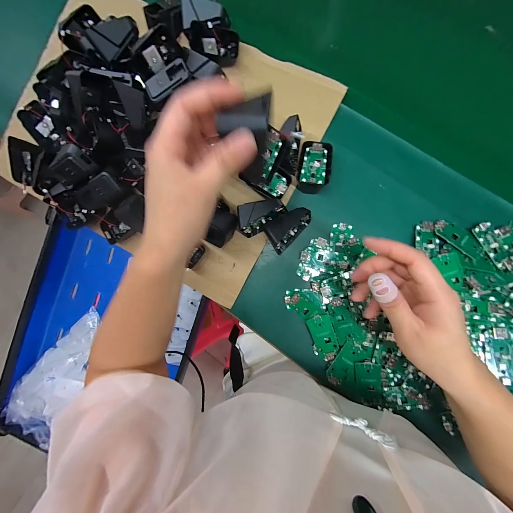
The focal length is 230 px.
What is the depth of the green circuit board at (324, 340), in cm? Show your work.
Edge pixels: (316, 314), (330, 361)
Real span ≈ 6.8 cm
Apparent span = √((330 - 316)² + (361 - 314)²) = 49 px
Distance from the camera = focal length · real span / apparent span = 230 · 6.8 / 49 = 31.9 cm
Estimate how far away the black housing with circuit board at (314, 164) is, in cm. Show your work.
Edge pixels: (318, 141), (311, 194)
Real span ≈ 7.4 cm
Apparent span = √((318 - 311)² + (194 - 141)²) = 53 px
Distance from the camera = focal length · real span / apparent span = 230 · 7.4 / 53 = 32.1 cm
